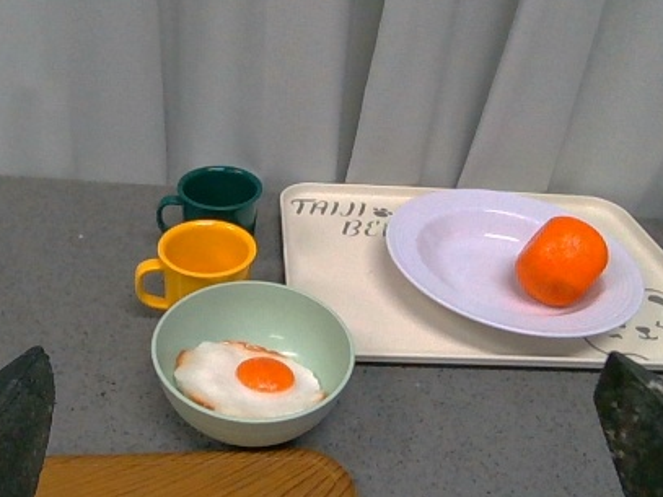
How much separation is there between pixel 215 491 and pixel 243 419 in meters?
0.048

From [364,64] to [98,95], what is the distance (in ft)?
0.895

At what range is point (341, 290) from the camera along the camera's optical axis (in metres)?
0.588

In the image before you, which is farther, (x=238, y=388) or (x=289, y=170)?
(x=289, y=170)

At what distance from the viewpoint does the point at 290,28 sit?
2.039 ft

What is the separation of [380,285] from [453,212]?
0.456 feet

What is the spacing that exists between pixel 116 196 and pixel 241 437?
0.384 meters

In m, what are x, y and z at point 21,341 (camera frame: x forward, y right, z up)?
(0.481, -0.240, -0.072)

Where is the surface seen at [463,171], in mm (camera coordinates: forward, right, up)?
(724, 141, 83)

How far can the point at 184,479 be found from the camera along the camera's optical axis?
15.10 inches

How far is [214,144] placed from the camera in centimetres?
69.5

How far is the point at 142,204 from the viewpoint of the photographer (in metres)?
0.678

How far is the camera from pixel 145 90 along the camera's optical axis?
0.649 meters

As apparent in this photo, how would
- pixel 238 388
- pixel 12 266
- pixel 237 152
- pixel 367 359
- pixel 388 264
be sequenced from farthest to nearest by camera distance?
1. pixel 237 152
2. pixel 388 264
3. pixel 12 266
4. pixel 367 359
5. pixel 238 388

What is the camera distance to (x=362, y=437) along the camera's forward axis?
44.8cm

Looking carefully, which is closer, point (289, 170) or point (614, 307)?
point (614, 307)

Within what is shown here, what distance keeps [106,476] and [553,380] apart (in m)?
0.343

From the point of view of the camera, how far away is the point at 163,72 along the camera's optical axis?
650 millimetres

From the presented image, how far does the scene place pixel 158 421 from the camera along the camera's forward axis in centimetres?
43.2

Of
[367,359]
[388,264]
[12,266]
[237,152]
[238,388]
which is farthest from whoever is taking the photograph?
[237,152]

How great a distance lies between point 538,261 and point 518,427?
15.7 centimetres

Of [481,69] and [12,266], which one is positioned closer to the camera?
[12,266]

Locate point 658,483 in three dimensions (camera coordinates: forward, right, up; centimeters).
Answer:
(8.9, 4.2, -3.1)
